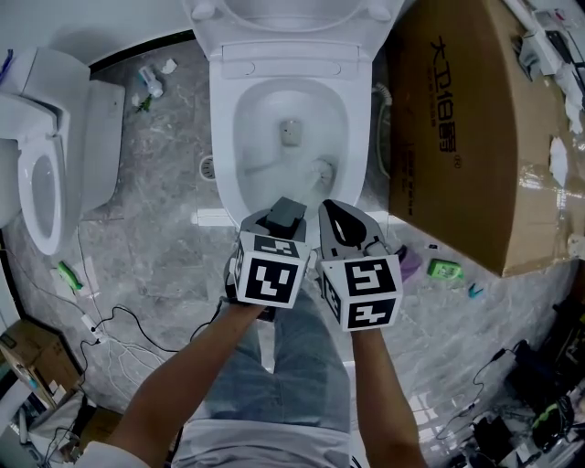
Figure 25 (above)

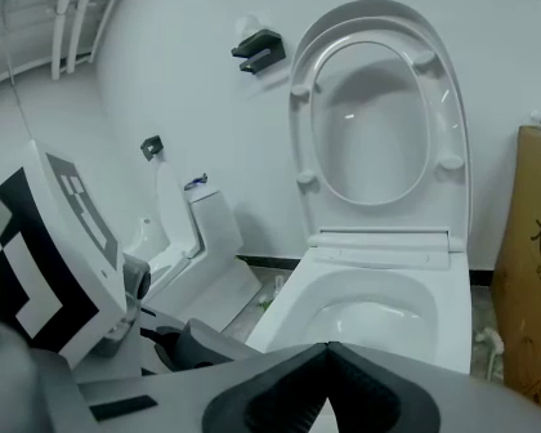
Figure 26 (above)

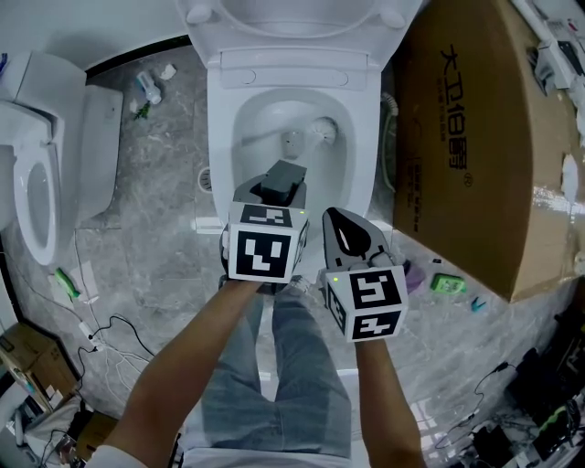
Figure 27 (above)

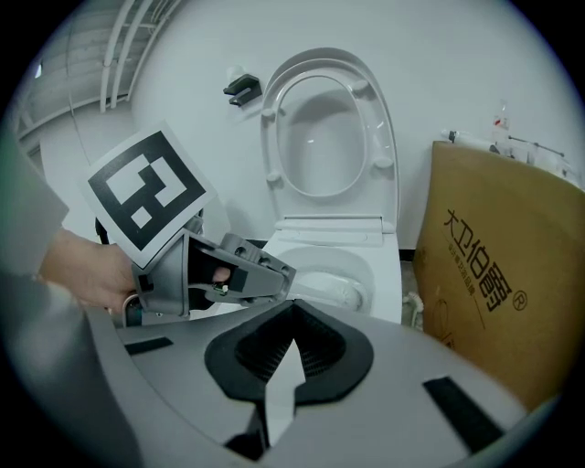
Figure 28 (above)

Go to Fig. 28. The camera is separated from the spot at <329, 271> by 41.5 centimetres.
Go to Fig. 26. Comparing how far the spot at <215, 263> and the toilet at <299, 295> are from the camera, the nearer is the toilet at <299, 295>.
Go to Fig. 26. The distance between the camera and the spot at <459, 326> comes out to 15.7 centimetres.
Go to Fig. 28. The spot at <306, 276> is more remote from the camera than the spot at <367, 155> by 16.7 centimetres.
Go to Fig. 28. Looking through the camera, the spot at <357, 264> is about 32.4 centimetres away.
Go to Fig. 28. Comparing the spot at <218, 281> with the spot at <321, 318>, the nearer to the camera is the spot at <321, 318>.
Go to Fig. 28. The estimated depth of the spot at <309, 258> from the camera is 41.1 centimetres.
